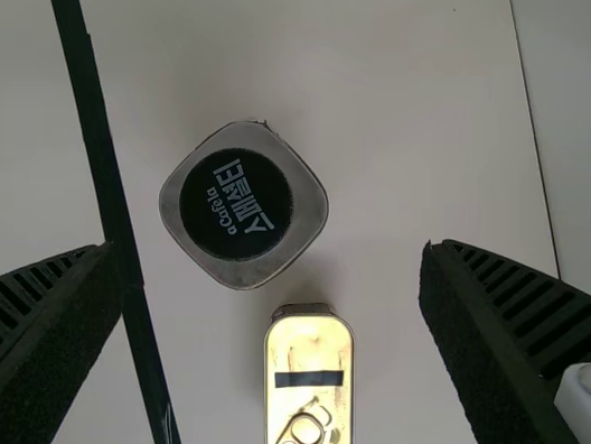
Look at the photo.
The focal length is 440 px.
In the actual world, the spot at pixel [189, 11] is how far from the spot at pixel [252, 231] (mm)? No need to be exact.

225

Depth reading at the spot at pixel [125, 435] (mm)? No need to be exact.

313

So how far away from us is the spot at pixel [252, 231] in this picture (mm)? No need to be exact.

151

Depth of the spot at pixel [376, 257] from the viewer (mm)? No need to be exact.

321

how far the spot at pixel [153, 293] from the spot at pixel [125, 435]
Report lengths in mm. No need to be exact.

105

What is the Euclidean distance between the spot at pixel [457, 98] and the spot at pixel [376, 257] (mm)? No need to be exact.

131

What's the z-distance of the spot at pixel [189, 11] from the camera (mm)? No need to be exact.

308

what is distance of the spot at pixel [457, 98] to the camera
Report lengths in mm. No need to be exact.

321

